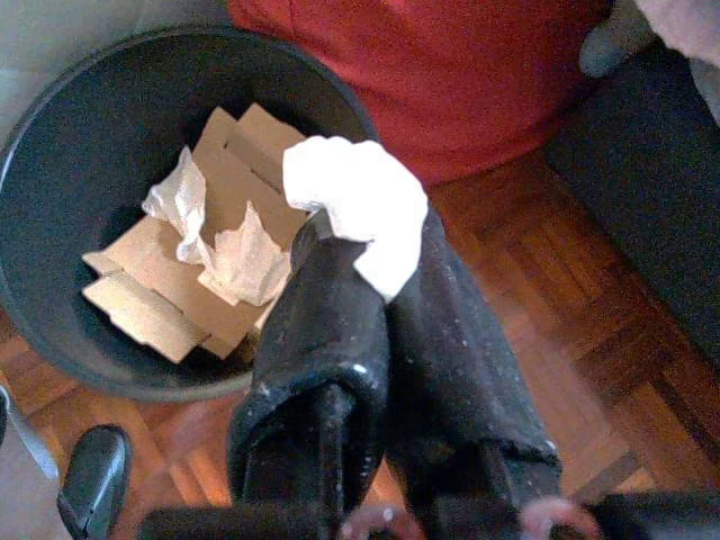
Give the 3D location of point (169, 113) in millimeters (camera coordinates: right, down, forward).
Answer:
(-184, -147, 438)

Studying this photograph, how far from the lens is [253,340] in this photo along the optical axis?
44.9 centimetres

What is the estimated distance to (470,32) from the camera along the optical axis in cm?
39.4

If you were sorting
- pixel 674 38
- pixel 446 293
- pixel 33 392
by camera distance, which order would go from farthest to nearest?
pixel 33 392 → pixel 674 38 → pixel 446 293

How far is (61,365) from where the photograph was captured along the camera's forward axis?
1.036 ft

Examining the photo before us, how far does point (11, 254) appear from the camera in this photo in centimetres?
33.4

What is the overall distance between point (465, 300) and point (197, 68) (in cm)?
41.7

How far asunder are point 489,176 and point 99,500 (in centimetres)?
65.5

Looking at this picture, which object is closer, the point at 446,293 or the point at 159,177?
the point at 446,293

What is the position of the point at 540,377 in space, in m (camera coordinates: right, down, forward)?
(0.252, 0.157, 0.624)

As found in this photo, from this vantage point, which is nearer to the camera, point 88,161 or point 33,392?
point 88,161

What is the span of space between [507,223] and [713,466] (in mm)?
417

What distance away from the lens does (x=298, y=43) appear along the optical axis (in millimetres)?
375

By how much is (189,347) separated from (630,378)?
57.6 cm

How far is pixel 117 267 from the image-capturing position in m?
0.43

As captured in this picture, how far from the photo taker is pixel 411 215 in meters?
0.07

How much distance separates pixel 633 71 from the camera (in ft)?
1.52

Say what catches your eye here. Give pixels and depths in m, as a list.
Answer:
- white paper wad (354,197): 0.066 m
